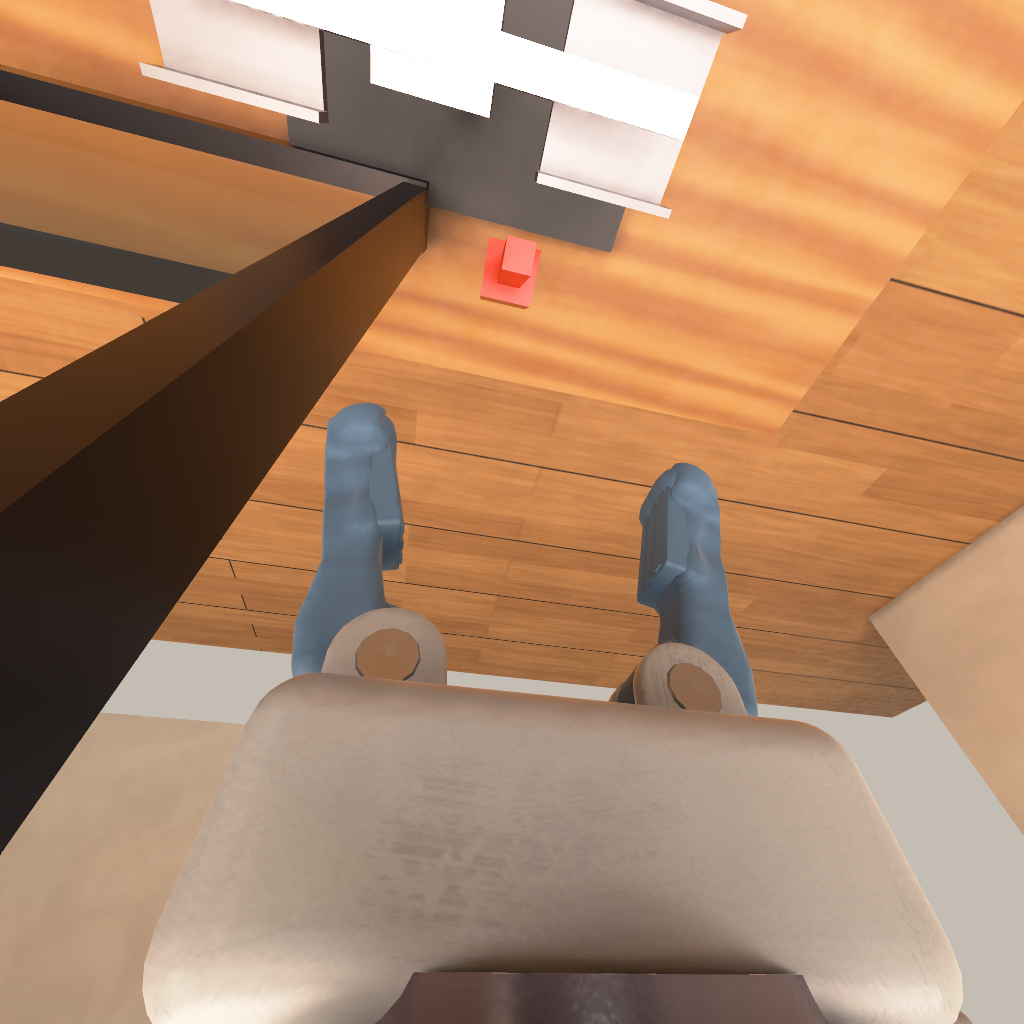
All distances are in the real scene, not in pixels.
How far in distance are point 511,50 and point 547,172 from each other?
0.064 m

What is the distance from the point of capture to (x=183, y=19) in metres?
0.187

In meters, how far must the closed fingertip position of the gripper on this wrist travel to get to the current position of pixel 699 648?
0.066

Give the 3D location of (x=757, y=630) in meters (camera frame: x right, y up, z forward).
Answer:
(1.389, -0.671, 2.402)

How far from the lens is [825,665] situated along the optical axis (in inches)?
105.19

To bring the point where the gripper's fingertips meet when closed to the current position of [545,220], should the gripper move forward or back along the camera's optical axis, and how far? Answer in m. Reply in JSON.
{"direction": "forward", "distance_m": 0.280}

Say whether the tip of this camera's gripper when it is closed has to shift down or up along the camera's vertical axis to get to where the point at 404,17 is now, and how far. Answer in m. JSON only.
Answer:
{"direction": "up", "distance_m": 0.173}

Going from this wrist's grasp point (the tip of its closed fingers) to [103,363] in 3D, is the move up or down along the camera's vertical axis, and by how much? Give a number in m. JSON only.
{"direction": "up", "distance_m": 0.019}

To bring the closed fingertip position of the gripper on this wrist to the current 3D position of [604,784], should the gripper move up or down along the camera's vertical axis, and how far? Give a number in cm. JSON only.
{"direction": "down", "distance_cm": 4.1}

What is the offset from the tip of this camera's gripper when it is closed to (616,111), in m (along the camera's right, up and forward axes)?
(0.040, 0.156, 0.058)

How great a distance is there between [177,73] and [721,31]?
0.245 m

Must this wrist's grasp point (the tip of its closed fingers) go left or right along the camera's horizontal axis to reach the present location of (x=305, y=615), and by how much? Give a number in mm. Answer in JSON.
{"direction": "left", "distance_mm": 37}

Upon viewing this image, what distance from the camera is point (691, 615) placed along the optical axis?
0.085m

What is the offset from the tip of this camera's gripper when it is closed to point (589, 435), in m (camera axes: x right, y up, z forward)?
(0.276, 0.263, 1.412)

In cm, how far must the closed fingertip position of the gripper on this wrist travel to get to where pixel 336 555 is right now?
6.2

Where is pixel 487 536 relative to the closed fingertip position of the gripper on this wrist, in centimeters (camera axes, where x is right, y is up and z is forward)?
(-11.4, -12.3, 176.9)

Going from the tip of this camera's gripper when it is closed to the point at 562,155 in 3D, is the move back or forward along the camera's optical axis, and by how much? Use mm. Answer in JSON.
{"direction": "forward", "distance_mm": 101}

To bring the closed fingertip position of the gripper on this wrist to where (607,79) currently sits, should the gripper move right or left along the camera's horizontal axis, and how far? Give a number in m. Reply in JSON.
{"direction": "right", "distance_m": 0.035}

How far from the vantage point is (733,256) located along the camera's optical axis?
434 millimetres

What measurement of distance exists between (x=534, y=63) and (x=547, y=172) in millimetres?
59
